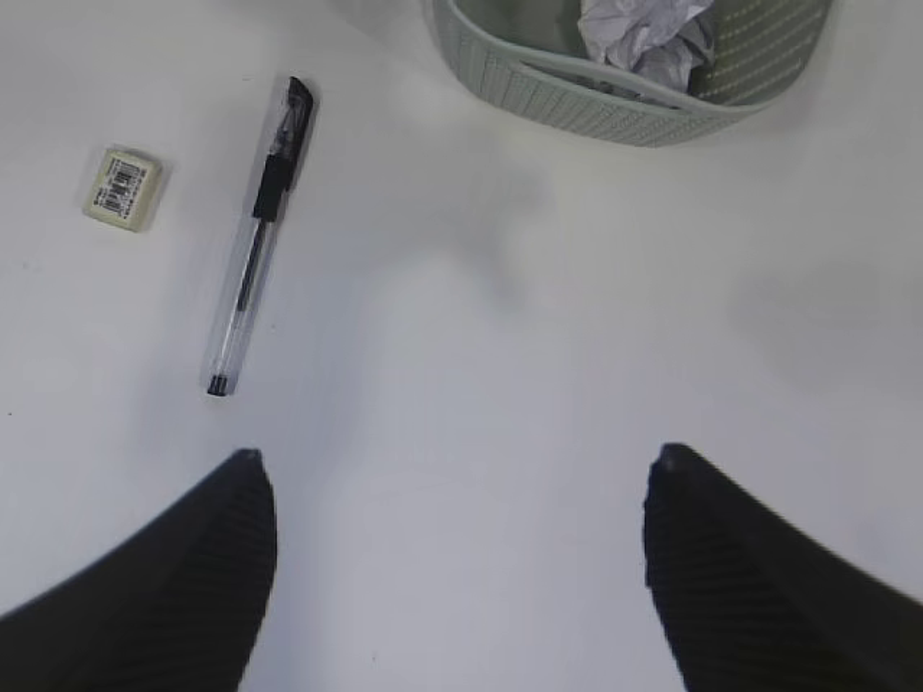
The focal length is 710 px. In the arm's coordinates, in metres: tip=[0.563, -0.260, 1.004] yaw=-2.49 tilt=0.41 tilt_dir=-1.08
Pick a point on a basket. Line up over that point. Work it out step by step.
Basket: at (635, 103)
Where the gripper would land: (417, 363)
Gap right in the image ≈ 0.081 m
Gap up in the image ≈ 0.104 m
Image right, in the arm's axes = (cos(yaw), sin(yaw)) = (cos(-2.49), sin(-2.49)) = (-0.795, -0.606)
Image up, in the arm's axes = (-sin(yaw), cos(yaw)) = (0.606, -0.795)
Move = gap right · image right + gap up · image up = 0.081 · (-0.795, -0.606) + 0.104 · (0.606, -0.795) = (-0.001, -0.132) m
Target = tip + move = (0.563, -0.260) + (-0.001, -0.132) = (0.562, -0.392) m
Distance to move = √((-0.001)² + (-0.132)²) = 0.132 m
Lined up before moving (within 0.02 m)? 0.132 ≥ 0.02, so no
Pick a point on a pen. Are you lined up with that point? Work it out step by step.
Pen: at (260, 231)
Where the gripper would land: (417, 363)
Gap right in the image ≈ -0.072 m
Gap up in the image ≈ 0.062 m
Image right, in the arm's axes = (cos(yaw), sin(yaw)) = (cos(-2.49), sin(-2.49)) = (-0.795, -0.606)
Image up, in the arm's axes = (-sin(yaw), cos(yaw)) = (0.606, -0.795)
Move = gap right · image right + gap up · image up = -0.072 · (-0.795, -0.606) + 0.062 · (0.606, -0.795) = (0.095, -0.006) m
Target = tip + move = (0.563, -0.260) + (0.095, -0.006) = (0.658, -0.266) m
Distance to move = √(0.095² + (-0.006)²) = 0.095 m
Lined up (within 0.02 m)? 0.095 ≥ 0.02, so no
